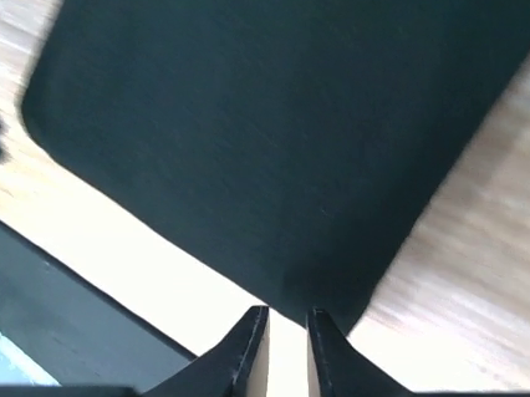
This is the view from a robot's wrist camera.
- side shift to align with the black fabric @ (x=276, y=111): left 3 millimeters
